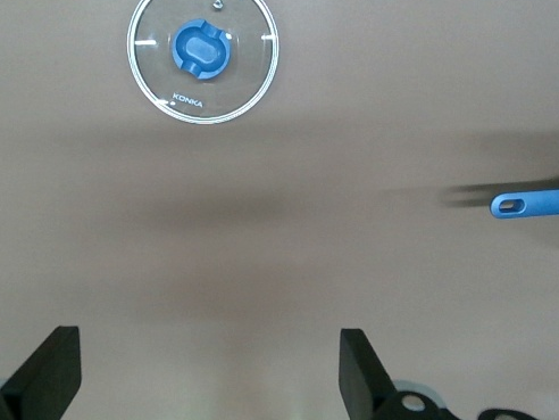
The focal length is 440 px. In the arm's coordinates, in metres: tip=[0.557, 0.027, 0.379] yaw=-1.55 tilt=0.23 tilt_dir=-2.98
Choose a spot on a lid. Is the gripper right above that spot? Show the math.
Lid: pixel (202, 33)
Where the gripper would land: (220, 124)
Offset right in the picture ≈ -0.015 m
Offset up in the picture ≈ 0.105 m
Picture right, in the arm's axes = (cos(yaw), sin(yaw)) = (cos(-1.55), sin(-1.55)) = (0.021, -1.000)
Picture up, in the arm's axes = (-sin(yaw), cos(yaw)) = (1.000, 0.021)
Move = offset right * picture right + offset up * picture up = -0.015 * (0.021, -1.000) + 0.105 * (1.000, 0.021) = (0.105, 0.017) m
Target = tip + move = (0.557, 0.027) + (0.105, 0.017) = (0.662, 0.044) m
Distance to move = sqrt(0.105^2 + 0.017^2) = 0.106 m
Lined up (within 0.02 m)? 0.106 >= 0.02, so no
